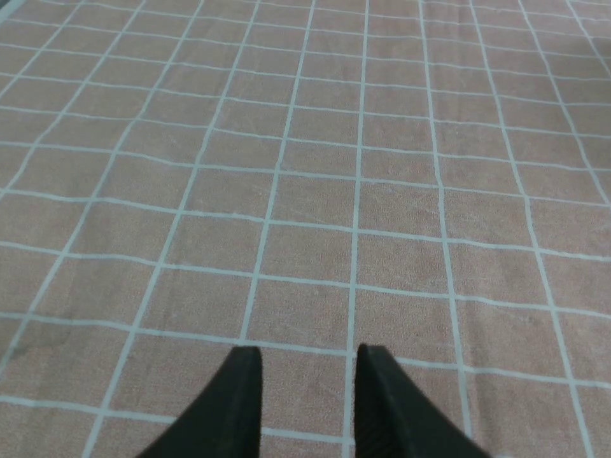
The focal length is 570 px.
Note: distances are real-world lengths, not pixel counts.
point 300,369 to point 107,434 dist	83 millimeters
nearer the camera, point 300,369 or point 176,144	Point 300,369
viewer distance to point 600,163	375 millimeters
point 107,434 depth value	224 millimeters
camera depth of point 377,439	93 millimeters
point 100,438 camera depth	223 millimeters
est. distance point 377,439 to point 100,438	166 millimeters
